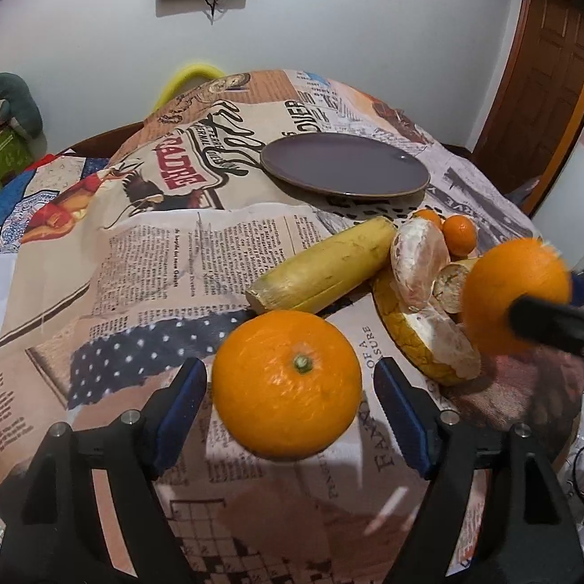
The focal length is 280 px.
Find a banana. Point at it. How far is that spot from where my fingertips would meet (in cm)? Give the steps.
Where the fingertips would meet: at (291, 362), depth: about 13.1 cm
Banana: at (307, 282), depth: about 14.7 cm
Forward = object depth - fingertip depth = 14.7 - 13.1 = 1.6 cm
Right of the fingertips: about 0.8 cm
Down from the fingertips: about -3.9 cm
Distance = sqrt(forward^2 + right^2 + down^2) = sqrt(1.6^2 + 0.8^2 + (-3.9)^2) = 4.3 cm
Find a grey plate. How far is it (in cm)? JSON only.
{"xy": [349, 165], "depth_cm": 30.7}
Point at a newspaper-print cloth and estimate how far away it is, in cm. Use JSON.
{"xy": [137, 266], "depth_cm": 17.3}
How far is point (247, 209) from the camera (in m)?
0.22
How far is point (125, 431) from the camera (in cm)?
6.2
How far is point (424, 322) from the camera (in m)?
0.15
